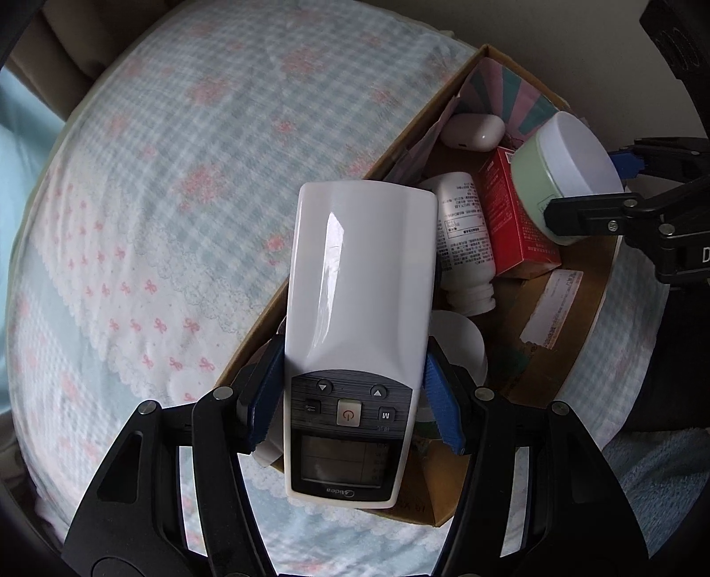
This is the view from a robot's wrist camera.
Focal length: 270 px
Which is further off, the spot at x=348, y=57 or the small display seen at x=355, y=319?
The spot at x=348, y=57.
Which is closer to where the photo was taken from, the white pill bottle seen at x=466, y=239 or the spot at x=179, y=350?
The white pill bottle seen at x=466, y=239.
Estimate depth: the white glossy earbud case seen at x=473, y=131. Give it in cm. Say it as you would aloud.
Nineteen centimetres.
Tell me the distance from the viewpoint to the red carton seen at x=510, y=222. Give it in cm. Say it as you would aloud.
Eighteen centimetres.
Kindly provide the distance between the white glossy earbud case seen at x=473, y=131 and the small display seen at x=355, y=319. Give it in cm. Say it as you would aloud.
Nineteen centimetres.
